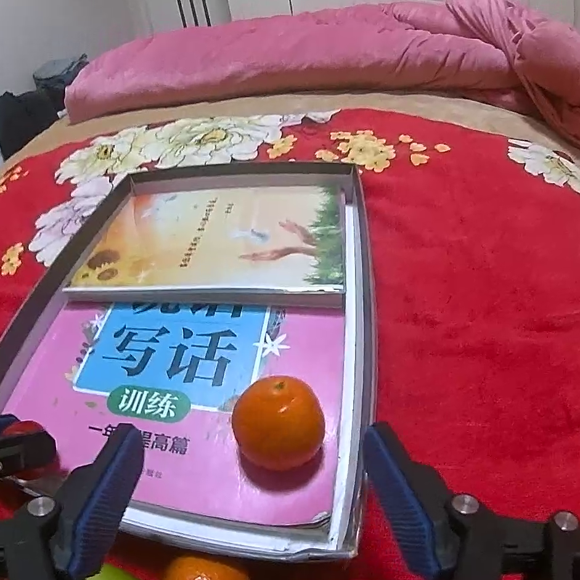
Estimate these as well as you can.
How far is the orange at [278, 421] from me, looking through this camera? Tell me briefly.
14.9 centimeters or so.
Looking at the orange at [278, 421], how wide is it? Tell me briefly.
Just about 3.8 centimeters.
